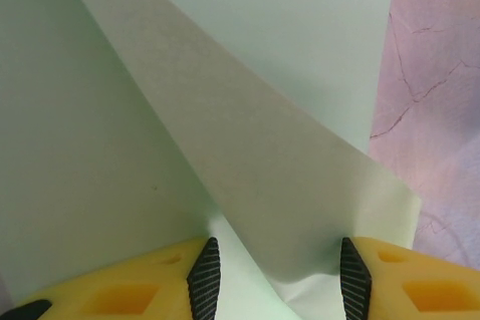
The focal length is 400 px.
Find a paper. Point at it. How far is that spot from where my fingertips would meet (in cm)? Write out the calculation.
Where the fingertips would meet: at (278, 256), depth ~ 9.3 cm
Paper: at (291, 186), depth ~ 8.8 cm
Forward = object depth - fingertip depth = 8.8 - 9.3 = -0.5 cm
Right of the fingertips ~ 0.3 cm
Down from the fingertips ~ -1.8 cm
Distance = sqrt(forward**2 + right**2 + down**2) = sqrt((-0.5)**2 + 0.3**2 + (-1.8)**2) = 1.9 cm
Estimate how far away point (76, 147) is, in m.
0.063
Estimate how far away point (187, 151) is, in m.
0.076
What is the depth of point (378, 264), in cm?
7.3
